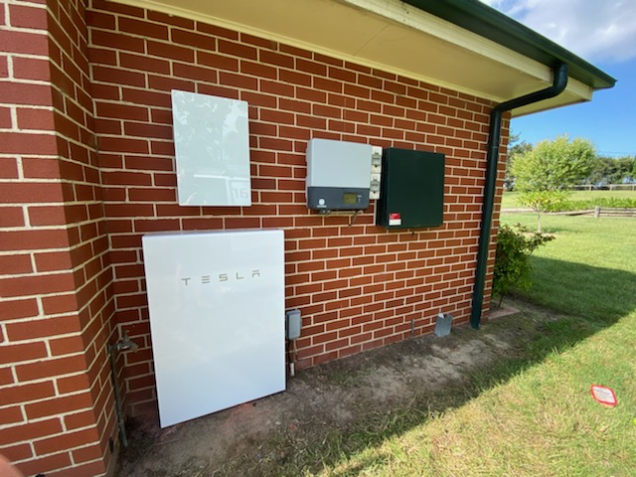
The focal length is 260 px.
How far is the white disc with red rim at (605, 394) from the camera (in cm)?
188.8
